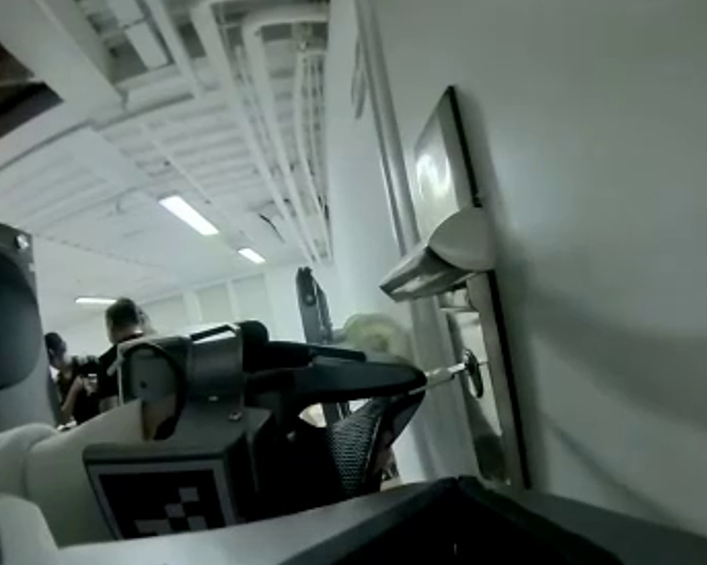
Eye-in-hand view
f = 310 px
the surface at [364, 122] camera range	0.65 meters
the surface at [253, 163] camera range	2.89 meters
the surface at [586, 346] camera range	0.11 meters
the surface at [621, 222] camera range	0.08 meters
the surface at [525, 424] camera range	0.17 meters
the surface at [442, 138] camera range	0.20 meters
